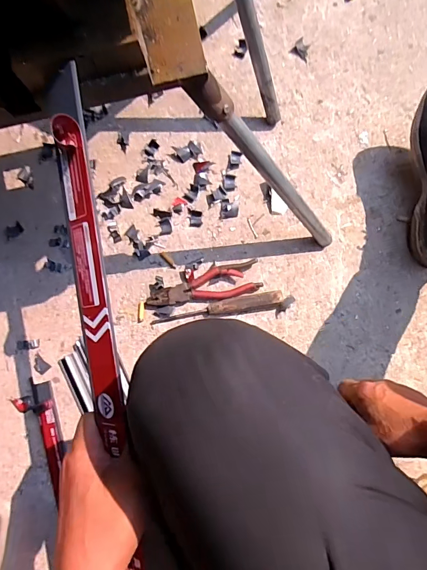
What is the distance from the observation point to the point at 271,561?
0.20 m

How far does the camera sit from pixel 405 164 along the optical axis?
2.151 feet

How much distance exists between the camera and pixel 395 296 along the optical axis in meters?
0.65

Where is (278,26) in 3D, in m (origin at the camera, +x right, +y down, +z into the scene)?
(0.119, -0.467, 0.698)

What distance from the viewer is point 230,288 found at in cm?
66.4

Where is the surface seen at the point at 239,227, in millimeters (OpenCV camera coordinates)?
(45, -101, 676)

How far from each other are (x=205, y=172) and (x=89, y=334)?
43.5 centimetres

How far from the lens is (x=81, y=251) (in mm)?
336

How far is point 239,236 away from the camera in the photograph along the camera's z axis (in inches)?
26.59

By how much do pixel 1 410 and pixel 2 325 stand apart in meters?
0.14

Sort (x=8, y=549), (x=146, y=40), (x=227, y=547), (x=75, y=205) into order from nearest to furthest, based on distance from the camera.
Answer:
(x=227, y=547)
(x=75, y=205)
(x=146, y=40)
(x=8, y=549)

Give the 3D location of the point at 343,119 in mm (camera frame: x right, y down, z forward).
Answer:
(228, -291, 679)

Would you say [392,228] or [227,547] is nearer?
[227,547]

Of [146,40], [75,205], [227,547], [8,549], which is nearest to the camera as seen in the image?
[227,547]

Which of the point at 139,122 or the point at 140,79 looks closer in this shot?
the point at 140,79

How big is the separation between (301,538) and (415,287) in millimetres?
548

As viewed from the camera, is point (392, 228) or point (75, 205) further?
point (392, 228)

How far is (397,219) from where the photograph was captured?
2.152 feet

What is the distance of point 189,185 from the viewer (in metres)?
0.69

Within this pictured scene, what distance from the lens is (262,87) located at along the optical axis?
2.047 ft

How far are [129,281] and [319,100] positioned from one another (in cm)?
46.5

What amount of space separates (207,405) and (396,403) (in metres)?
0.28

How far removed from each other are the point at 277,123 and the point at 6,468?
2.472 ft
